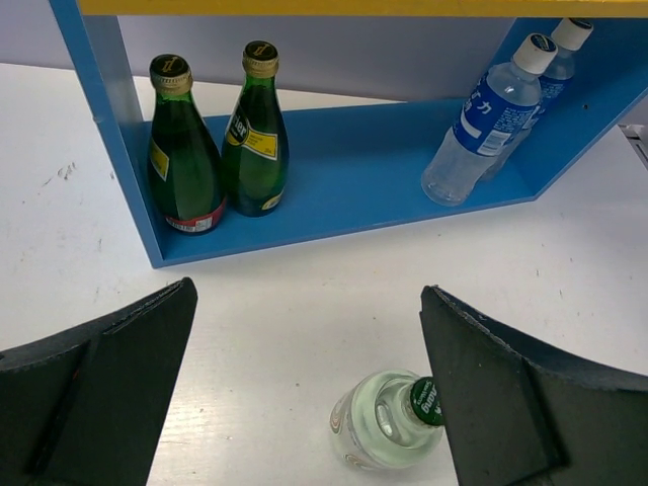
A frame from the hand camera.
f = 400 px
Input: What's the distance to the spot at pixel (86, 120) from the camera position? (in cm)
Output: about 48.7 cm
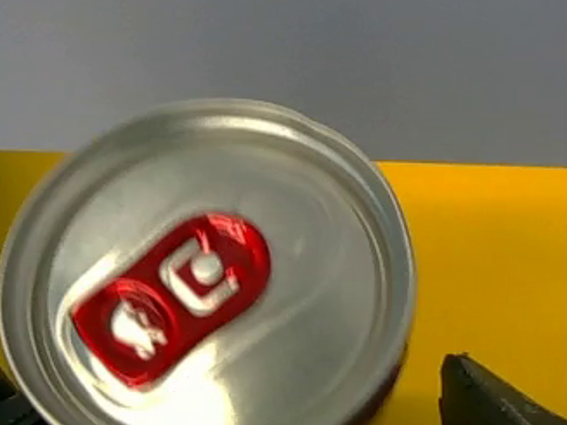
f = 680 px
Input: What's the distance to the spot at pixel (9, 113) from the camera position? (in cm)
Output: about 41.8 cm
